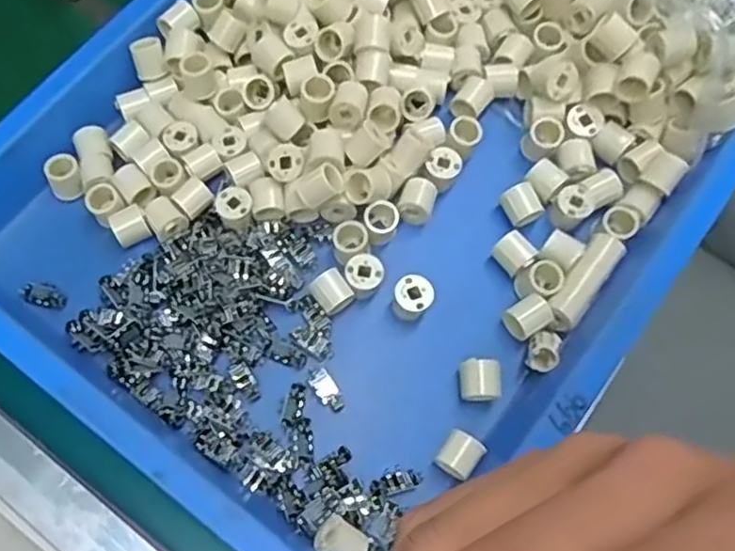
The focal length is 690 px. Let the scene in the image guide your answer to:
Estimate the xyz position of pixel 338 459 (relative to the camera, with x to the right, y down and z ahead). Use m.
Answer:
(-0.016, 0.095, 0.344)

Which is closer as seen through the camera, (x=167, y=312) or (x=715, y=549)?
(x=715, y=549)

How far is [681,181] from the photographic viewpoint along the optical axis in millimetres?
414

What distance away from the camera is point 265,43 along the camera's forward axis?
16.32 inches

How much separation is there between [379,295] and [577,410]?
11.7 centimetres

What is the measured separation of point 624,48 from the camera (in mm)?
419

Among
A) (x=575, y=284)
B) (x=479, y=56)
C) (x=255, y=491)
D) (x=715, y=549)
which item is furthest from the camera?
(x=479, y=56)

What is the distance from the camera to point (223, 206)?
0.382 metres

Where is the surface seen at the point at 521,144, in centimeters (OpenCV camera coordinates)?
(8.8, -7.5, 43.4)

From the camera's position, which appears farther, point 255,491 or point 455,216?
point 455,216

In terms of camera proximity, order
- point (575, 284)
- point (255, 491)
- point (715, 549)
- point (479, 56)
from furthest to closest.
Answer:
1. point (479, 56)
2. point (575, 284)
3. point (255, 491)
4. point (715, 549)

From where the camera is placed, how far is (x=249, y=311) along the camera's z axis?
365 mm

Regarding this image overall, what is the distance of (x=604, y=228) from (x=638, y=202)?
0.026 meters

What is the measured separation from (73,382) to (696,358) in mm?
1099

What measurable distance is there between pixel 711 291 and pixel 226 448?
1.086 metres

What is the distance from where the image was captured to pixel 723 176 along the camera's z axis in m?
0.405

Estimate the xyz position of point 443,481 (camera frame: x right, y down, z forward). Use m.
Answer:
(0.037, 0.106, 0.350)

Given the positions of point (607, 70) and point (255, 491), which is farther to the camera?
point (607, 70)

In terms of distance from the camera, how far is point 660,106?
0.436 m

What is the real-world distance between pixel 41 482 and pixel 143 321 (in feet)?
0.320

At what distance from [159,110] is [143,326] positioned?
13.6 centimetres

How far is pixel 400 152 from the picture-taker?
39.5cm

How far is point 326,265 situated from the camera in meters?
0.389
